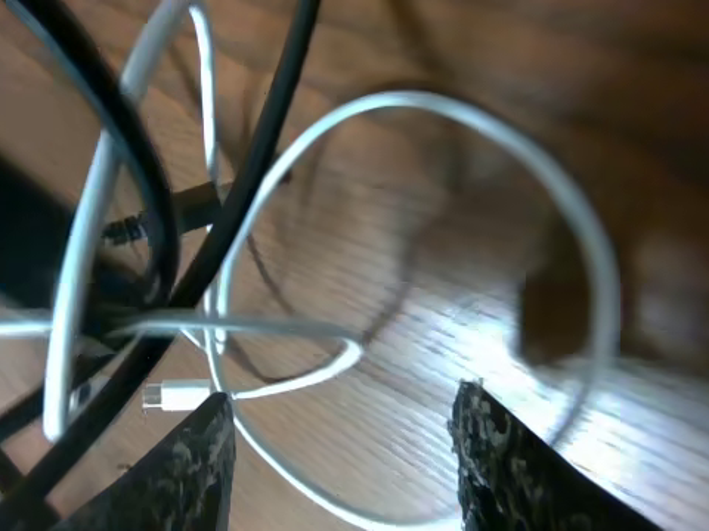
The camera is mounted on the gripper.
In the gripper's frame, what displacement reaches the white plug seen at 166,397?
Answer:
74 millimeters left, then 71 millimeters down, then 95 millimeters forward.
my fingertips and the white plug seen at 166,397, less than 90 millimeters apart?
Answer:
No.
